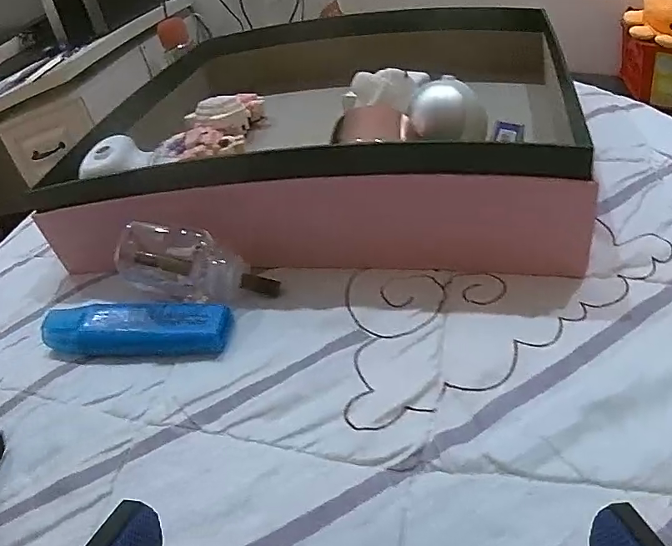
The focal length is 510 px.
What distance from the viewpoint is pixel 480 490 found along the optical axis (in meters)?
0.14

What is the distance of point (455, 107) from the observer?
23.8cm

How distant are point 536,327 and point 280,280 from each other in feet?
0.37

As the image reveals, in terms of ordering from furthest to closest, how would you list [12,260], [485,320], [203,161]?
[12,260] → [203,161] → [485,320]

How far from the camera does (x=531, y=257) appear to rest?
0.645 feet

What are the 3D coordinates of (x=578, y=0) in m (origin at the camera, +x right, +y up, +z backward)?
(0.557, 0.689, -1.023)

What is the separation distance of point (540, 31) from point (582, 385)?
0.29m

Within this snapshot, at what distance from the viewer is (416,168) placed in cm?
18.7

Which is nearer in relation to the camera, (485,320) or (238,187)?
(485,320)

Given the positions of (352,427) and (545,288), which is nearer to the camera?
(352,427)

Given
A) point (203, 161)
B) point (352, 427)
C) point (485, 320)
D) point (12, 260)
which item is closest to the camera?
point (352, 427)

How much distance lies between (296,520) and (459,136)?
0.609ft

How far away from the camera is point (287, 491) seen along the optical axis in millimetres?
151

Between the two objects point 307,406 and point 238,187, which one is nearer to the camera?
point 307,406

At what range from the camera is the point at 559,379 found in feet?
0.52

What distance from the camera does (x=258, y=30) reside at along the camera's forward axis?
393 mm

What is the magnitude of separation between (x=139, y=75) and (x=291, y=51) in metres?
0.88

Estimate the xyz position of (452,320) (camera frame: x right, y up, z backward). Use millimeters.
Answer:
(44, -17, -190)

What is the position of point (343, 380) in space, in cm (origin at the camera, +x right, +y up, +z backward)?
(0.3, -3.8, -18.0)

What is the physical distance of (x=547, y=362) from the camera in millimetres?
166

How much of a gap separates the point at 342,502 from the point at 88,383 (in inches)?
5.15

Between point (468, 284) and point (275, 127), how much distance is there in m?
0.21

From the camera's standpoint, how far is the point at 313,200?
0.21 meters
